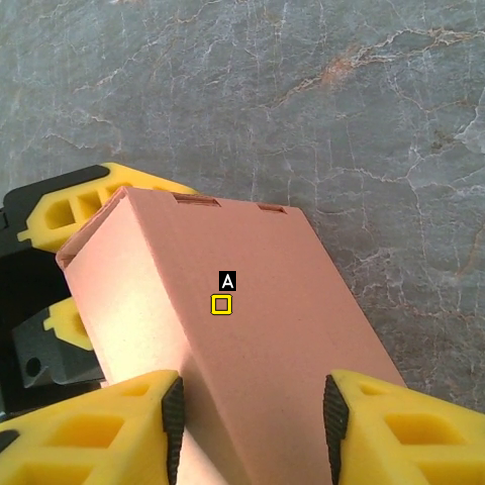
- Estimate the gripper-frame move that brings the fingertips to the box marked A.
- Left 0.9 cm, then up 0.9 cm, then forward 2.1 cm.
